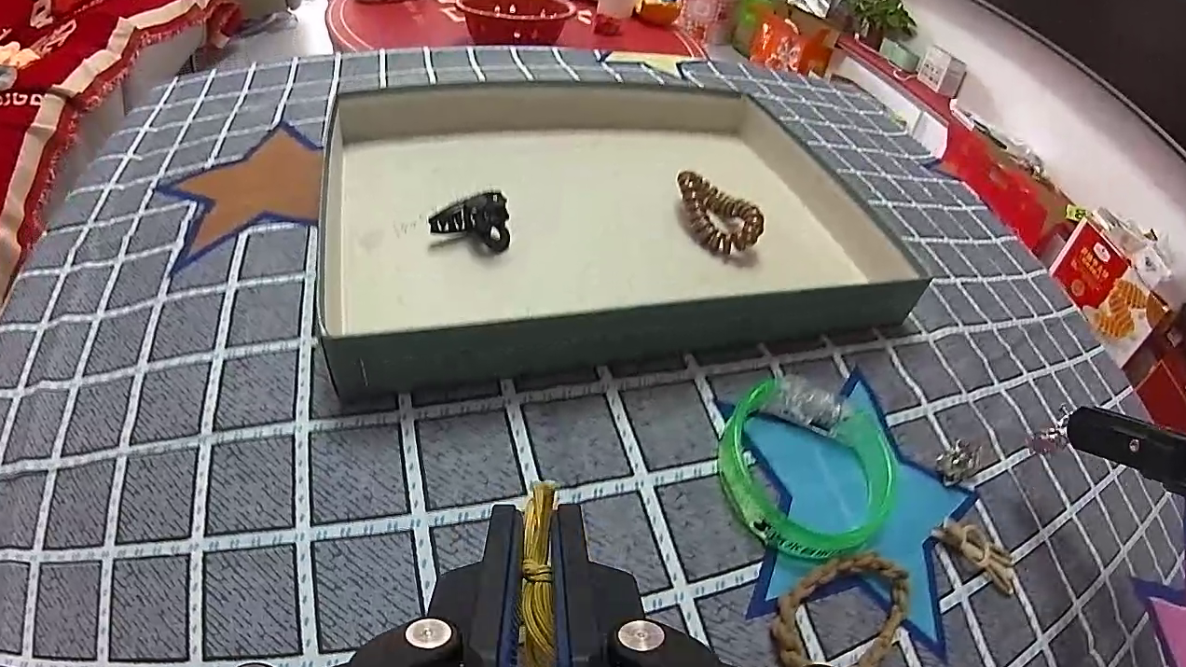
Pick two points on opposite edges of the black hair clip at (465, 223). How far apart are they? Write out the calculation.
Physical size ≈ 3.8 cm
Edge pixels: (429, 226), (508, 220)
Size in the image = √((508 − 429)² + (226 − 220)²) = 79 px
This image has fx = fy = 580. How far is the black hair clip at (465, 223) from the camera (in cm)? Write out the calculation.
Distance from the camera = focal length × physical size ÷ size in the image = 580 × 3.8 ÷ 79 = 27.9 cm
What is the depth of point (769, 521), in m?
0.18
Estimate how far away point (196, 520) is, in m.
0.17
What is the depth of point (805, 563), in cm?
18.3
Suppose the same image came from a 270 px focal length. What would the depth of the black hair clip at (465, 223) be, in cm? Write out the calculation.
Distance from the camera = focal length × physical size ÷ size in the image = 270 × 3.8 ÷ 79 = 13.0 cm
